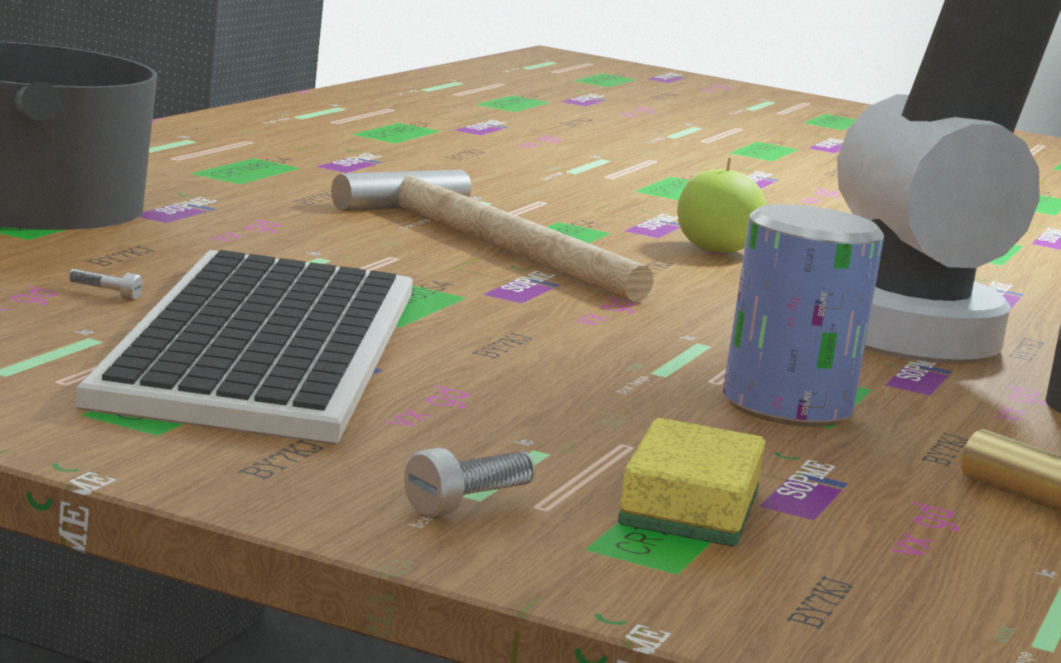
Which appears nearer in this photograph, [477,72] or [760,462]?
[760,462]

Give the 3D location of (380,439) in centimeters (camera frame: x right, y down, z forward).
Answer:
(-7.5, 5.4, 103.3)

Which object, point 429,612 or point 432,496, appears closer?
point 429,612

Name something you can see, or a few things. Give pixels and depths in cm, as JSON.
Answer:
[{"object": "bolt", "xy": [454, 480], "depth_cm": 92.5}, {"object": "can", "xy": [801, 314], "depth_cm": 112.2}]

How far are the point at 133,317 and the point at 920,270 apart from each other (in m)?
0.493

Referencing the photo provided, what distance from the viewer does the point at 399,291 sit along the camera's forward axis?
4.142ft

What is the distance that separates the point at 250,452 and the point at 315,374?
0.288ft

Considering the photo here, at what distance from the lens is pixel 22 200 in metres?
1.348

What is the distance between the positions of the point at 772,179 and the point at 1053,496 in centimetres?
84.8

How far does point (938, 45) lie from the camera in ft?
4.285

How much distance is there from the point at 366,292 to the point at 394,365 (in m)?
0.094

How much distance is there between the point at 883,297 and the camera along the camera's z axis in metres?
1.314

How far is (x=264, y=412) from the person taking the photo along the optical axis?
1013 millimetres

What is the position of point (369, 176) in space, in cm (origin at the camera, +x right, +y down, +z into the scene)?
(-11.8, -11.4, 152.7)

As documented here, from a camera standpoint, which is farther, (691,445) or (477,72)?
(477,72)

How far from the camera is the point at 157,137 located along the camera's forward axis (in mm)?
1702

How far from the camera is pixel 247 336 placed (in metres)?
1.119

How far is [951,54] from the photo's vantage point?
129.8cm
